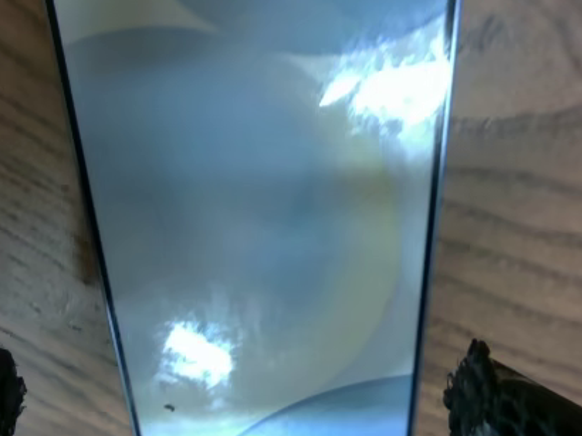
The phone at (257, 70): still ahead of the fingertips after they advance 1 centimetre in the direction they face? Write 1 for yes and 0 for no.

1

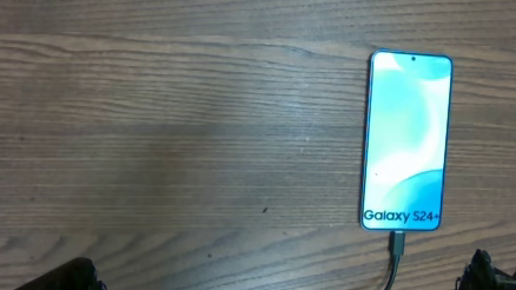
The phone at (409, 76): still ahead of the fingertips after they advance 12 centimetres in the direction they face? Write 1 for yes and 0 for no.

1

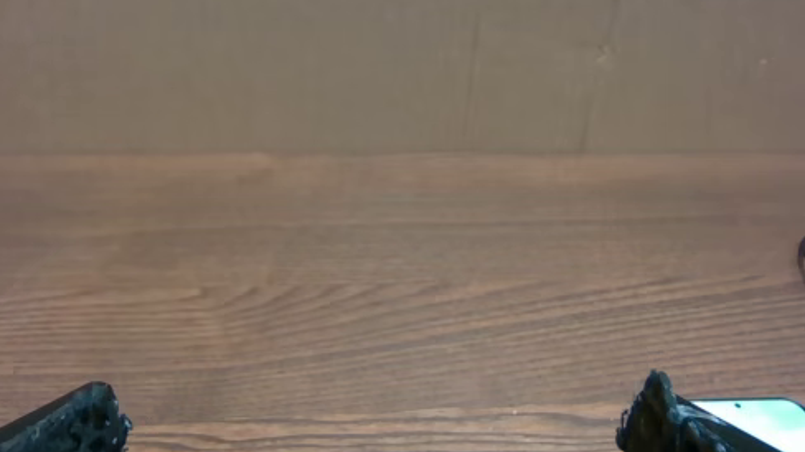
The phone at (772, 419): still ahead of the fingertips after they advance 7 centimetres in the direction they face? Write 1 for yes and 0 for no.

1

